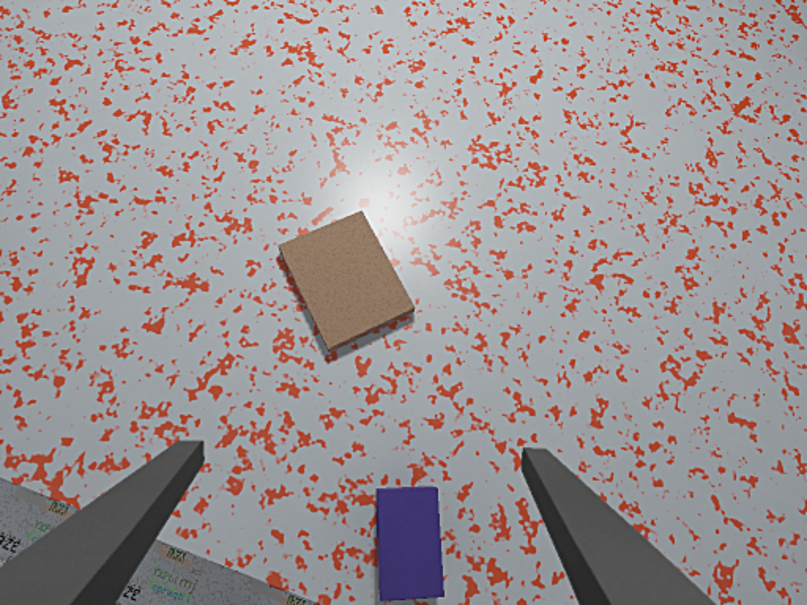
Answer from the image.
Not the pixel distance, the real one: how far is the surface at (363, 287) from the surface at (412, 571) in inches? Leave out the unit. 8.8
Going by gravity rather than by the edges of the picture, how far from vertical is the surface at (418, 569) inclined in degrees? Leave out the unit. 90
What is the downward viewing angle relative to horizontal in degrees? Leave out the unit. 71
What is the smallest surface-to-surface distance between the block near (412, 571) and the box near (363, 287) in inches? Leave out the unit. 4.6
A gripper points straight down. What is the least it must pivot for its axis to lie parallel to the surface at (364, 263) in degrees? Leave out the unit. 90
